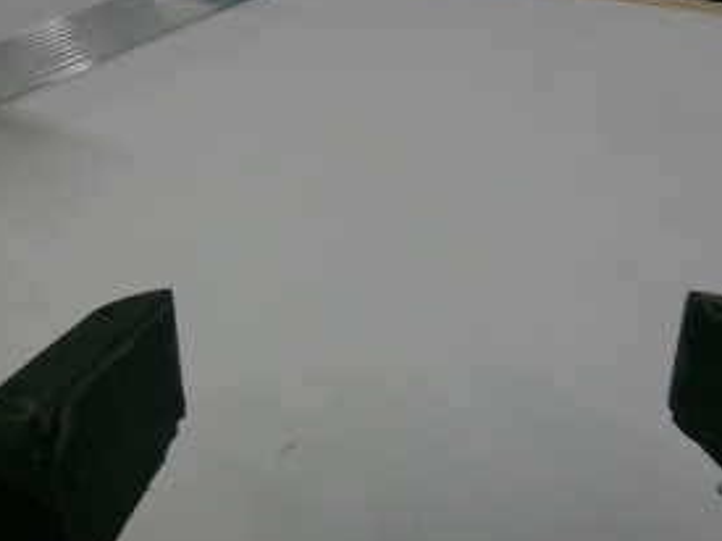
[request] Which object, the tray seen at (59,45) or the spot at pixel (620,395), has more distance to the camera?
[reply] The tray seen at (59,45).
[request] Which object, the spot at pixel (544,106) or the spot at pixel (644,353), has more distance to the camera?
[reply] The spot at pixel (544,106).
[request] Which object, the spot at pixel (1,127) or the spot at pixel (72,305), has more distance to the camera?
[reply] The spot at pixel (1,127).
